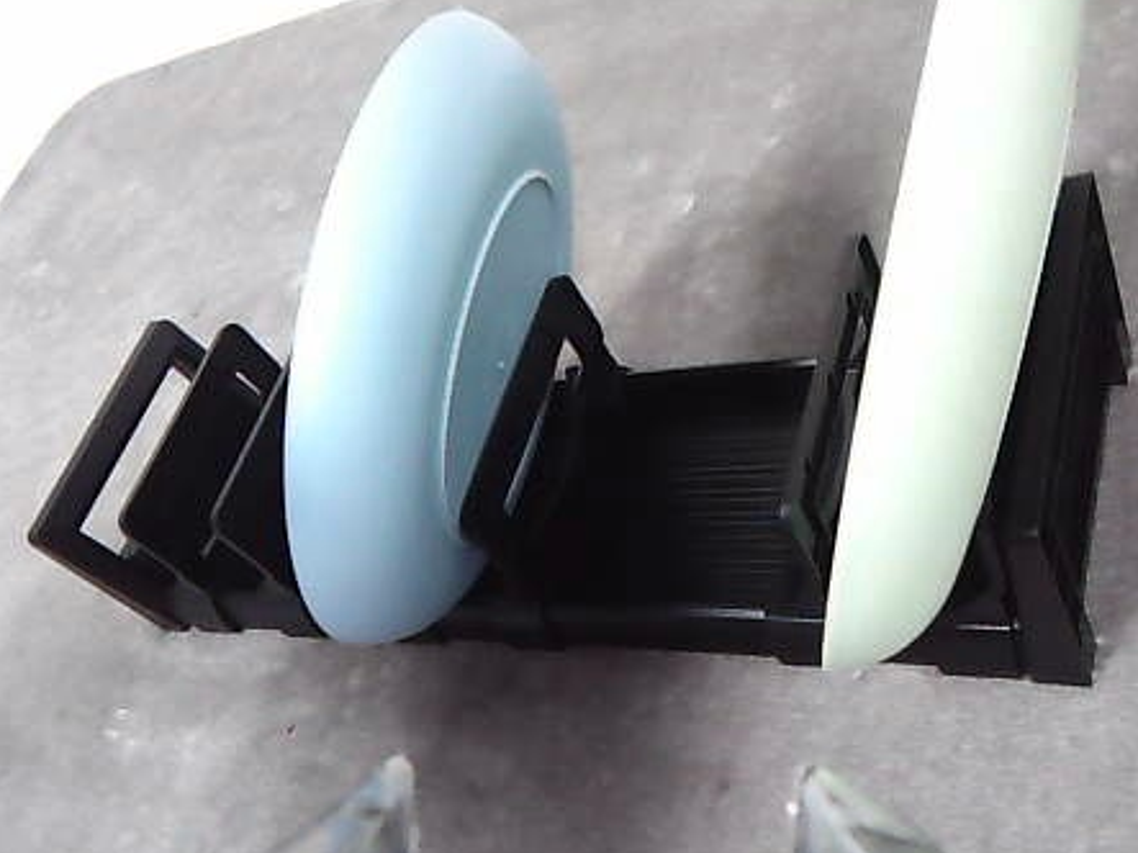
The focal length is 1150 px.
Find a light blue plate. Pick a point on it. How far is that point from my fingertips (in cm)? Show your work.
Where the fingertips would meet: at (605, 800), depth ~ 13.4 cm
Light blue plate: at (445, 227), depth ~ 30.0 cm
Forward = object depth - fingertip depth = 30.0 - 13.4 = 16.6 cm
Right of the fingertips ~ -4.1 cm
Down from the fingertips ~ -11.6 cm
Total distance = sqrt(forward**2 + right**2 + down**2) = sqrt(16.6**2 + (-4.1)**2 + (-11.6)**2) = 20.7 cm
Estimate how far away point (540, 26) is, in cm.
66.2
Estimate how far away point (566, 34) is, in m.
0.647
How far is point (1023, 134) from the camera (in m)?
0.208
